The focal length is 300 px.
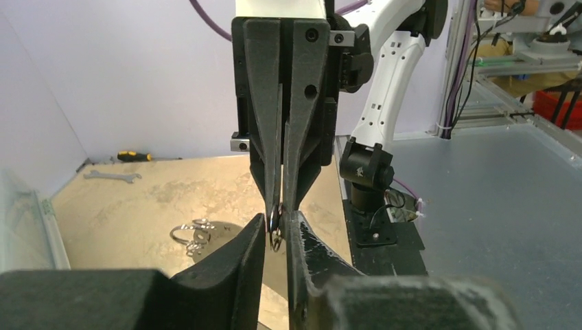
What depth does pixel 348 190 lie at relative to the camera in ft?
2.09

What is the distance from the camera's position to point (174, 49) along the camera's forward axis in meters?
0.70

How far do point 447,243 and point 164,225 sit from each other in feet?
1.78

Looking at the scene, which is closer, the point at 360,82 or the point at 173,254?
the point at 360,82

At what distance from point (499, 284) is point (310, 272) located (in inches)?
19.14

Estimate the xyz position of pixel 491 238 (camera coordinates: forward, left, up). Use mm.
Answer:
(498, -334, -122)

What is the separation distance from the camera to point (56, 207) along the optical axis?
2.268 feet

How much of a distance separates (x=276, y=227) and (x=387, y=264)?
0.39 m

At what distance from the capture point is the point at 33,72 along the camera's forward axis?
0.73m

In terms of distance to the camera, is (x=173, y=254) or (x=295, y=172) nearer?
(x=295, y=172)

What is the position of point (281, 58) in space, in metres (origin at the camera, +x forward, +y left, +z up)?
(0.175, 0.009, 0.064)

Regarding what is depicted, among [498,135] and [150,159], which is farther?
[150,159]

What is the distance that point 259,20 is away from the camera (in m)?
0.17

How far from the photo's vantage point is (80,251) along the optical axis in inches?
22.32

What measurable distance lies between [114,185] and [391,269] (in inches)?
26.84

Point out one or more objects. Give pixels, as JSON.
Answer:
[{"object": "small metal ring", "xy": [276, 226]}]

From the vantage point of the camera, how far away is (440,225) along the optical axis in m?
0.53

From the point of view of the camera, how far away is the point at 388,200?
0.58 metres
